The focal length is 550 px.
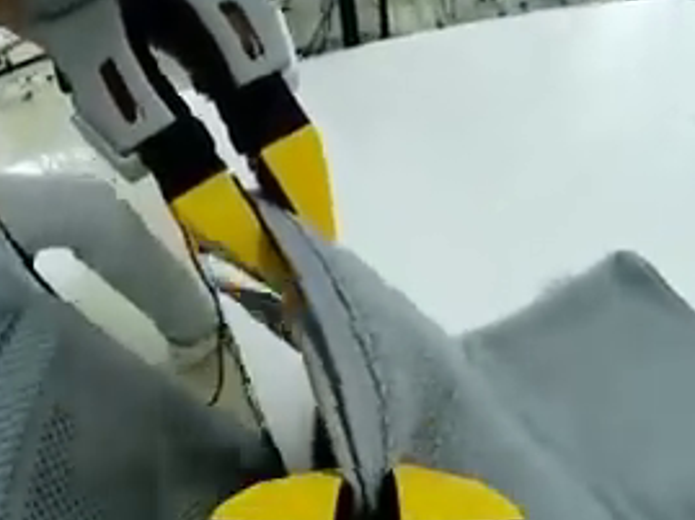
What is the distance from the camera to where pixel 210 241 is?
16.7 cm

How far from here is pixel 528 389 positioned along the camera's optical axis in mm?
314

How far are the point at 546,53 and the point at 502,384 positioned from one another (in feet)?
1.963

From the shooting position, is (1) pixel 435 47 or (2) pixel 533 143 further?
(1) pixel 435 47

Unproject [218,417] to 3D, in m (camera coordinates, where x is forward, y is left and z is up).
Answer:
(0.306, 0.076, -0.093)

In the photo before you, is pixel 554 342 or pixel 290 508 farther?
pixel 554 342

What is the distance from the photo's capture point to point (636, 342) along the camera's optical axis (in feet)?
1.070

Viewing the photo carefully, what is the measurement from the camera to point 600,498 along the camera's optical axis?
0.825 ft

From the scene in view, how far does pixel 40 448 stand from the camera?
0.537 ft

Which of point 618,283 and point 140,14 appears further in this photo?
point 618,283

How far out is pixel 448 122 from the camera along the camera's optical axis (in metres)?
0.585

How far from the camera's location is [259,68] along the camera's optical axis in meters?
0.177

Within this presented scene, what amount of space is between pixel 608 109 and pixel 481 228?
0.938ft

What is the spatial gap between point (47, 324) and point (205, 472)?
0.117 meters

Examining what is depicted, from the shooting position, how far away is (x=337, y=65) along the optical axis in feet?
2.483

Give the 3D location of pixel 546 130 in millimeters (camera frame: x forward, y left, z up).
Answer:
(552, -216, 138)

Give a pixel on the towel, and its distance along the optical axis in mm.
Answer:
(582, 399), 301 mm

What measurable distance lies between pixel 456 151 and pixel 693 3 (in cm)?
92.5
